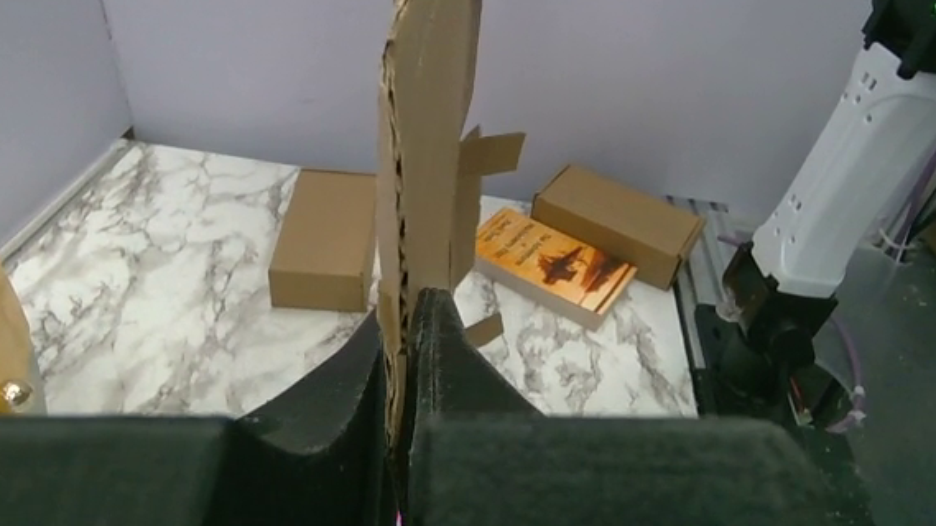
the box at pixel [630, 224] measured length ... 18.0 cm.
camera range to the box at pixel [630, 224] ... 73.6 cm.
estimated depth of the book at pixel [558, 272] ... 70.9 cm.
